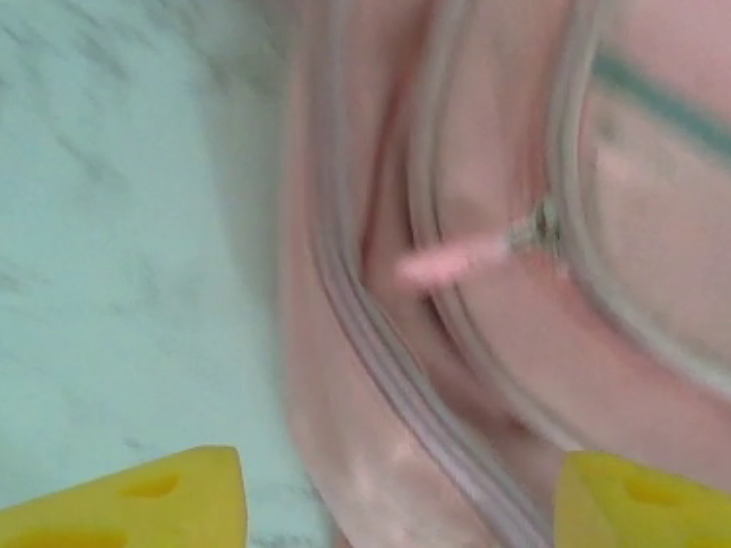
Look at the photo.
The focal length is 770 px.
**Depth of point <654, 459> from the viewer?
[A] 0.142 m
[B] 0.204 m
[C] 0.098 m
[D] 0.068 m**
[B]

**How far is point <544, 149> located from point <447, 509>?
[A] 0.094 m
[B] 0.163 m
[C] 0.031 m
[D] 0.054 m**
[A]

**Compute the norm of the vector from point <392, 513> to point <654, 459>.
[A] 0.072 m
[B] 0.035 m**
[A]

